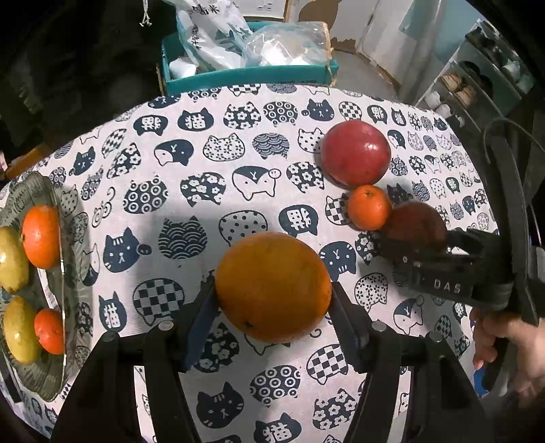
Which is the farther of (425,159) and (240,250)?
(425,159)

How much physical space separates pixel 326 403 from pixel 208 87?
1.455 feet

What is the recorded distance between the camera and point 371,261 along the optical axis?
0.19m

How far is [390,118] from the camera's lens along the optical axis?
25.6 centimetres

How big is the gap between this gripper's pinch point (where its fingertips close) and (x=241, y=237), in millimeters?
55

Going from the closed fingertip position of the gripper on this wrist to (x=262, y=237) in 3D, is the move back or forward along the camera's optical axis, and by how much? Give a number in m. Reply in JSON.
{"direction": "back", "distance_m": 0.026}

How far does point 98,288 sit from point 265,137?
219 millimetres

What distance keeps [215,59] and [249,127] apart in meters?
0.24

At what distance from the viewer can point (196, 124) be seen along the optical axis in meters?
0.19

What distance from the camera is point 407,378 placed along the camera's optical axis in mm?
133

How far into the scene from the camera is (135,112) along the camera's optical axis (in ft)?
0.57

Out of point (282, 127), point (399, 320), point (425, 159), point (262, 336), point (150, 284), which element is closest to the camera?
point (262, 336)

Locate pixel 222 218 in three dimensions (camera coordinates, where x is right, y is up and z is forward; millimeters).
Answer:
(-40, 9, 171)

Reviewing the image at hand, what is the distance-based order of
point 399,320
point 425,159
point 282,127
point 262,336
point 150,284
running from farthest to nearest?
point 425,159 → point 282,127 → point 399,320 → point 150,284 → point 262,336

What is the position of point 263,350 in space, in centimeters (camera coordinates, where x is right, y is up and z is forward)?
(-0.6, -9.4, 14.3)

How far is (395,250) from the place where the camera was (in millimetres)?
163

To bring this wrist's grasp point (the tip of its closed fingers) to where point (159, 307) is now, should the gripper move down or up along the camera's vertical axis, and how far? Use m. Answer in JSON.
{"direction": "down", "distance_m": 0.021}

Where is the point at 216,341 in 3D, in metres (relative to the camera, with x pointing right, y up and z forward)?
(-0.039, -0.081, 0.132)

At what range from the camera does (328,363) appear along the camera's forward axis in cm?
14.6

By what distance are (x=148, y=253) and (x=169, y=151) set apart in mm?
100

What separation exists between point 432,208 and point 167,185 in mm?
246

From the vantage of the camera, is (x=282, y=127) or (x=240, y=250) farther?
(x=282, y=127)

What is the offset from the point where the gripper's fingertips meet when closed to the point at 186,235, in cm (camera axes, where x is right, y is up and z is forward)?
(-6.6, 3.0, 2.4)

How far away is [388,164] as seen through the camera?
17.7cm

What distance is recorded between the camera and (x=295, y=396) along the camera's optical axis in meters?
0.13

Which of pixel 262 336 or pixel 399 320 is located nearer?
pixel 262 336

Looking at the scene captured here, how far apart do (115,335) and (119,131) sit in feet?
0.70
